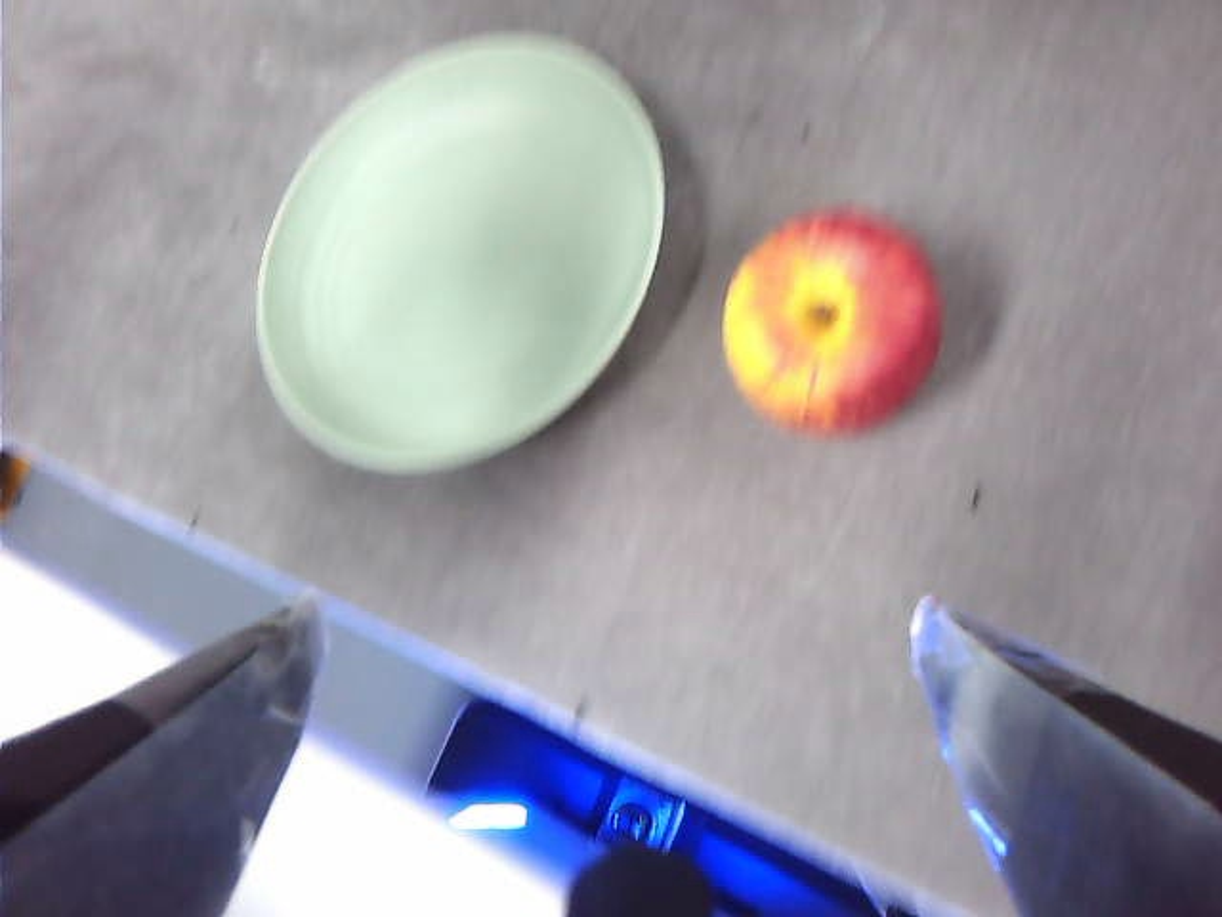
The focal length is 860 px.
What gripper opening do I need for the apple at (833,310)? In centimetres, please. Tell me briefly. Width-wise, the apple at (833,310) comes in at 6.7cm.
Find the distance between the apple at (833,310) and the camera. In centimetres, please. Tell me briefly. From where the picture was taken, the apple at (833,310) is about 27.3cm away.
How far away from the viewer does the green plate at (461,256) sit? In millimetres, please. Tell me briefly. Seen from the camera, the green plate at (461,256) lies at a depth of 406mm.
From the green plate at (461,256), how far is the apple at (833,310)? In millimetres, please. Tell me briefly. The distance of the green plate at (461,256) from the apple at (833,310) is about 201mm.
